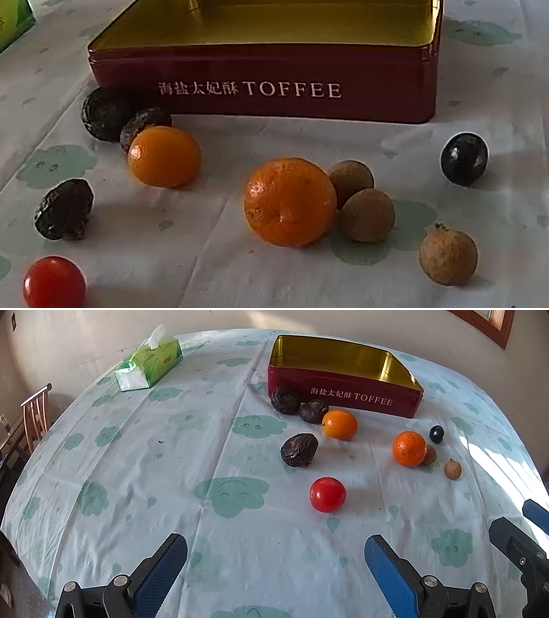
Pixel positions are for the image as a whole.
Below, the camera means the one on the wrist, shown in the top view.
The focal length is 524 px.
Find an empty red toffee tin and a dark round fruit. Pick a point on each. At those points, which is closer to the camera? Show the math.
Empty red toffee tin: pixel (278, 86), depth: about 30.6 cm
Dark round fruit: pixel (463, 159), depth: about 26.0 cm
Comparison: 26.0 < 30.6
Closer to the camera: dark round fruit
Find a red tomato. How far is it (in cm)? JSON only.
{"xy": [53, 288], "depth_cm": 21.3}
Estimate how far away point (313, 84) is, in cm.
30.1
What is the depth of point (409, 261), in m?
0.24
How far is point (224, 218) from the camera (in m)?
0.26
